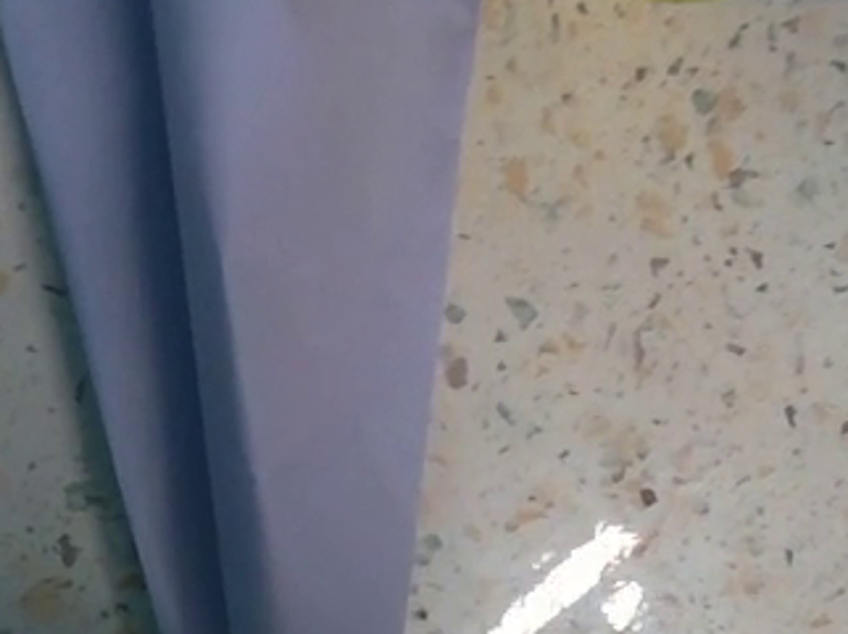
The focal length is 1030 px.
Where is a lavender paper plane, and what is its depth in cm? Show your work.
Position in the image: (238, 72)
Opposite edges: (82, 331), (449, 234)
Size in the image = sqrt((449 - 82)**2 + (331 - 234)**2) = 380 px
Real size ~ 3.6 cm
Depth = focal length * real size / size in the image = 1030 * 3.6 / 380 = 9.8 cm
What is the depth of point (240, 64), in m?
0.089
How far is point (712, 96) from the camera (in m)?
0.115
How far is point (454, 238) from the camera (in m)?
0.104
